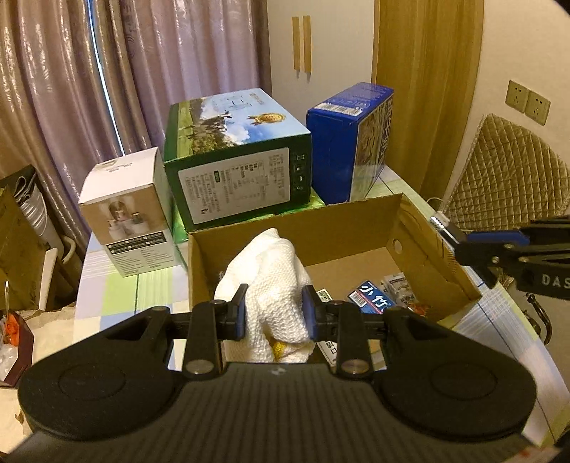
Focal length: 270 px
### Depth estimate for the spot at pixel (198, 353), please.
66 millimeters

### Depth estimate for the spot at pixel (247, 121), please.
381 millimeters

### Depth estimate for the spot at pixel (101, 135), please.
1083 millimeters

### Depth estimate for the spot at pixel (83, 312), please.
385 millimeters

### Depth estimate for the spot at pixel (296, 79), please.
957 millimeters

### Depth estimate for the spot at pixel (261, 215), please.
411 millimeters

